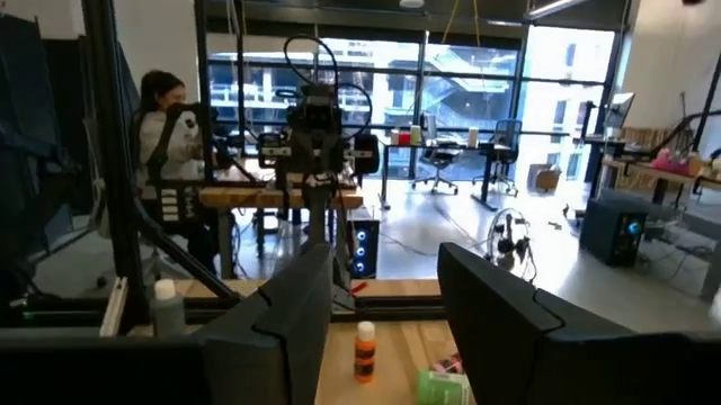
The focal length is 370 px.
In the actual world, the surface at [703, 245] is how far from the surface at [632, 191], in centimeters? 73.0 centimeters.
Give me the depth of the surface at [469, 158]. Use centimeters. 495.8 centimeters.
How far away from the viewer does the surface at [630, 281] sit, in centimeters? 280.1 centimeters.
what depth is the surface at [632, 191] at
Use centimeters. 326.0 centimeters.
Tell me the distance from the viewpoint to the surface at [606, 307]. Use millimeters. 2432 millimeters.
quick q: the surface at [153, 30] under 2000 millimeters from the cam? No.
